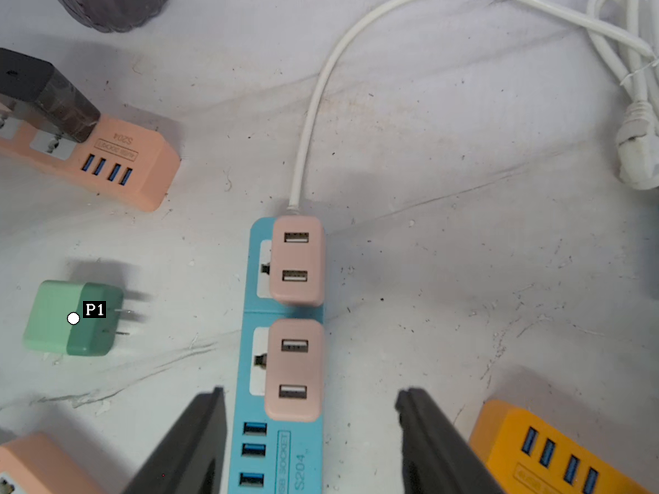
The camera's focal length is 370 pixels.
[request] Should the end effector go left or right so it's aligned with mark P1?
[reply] left
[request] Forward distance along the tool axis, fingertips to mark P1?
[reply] ~0.112 meters
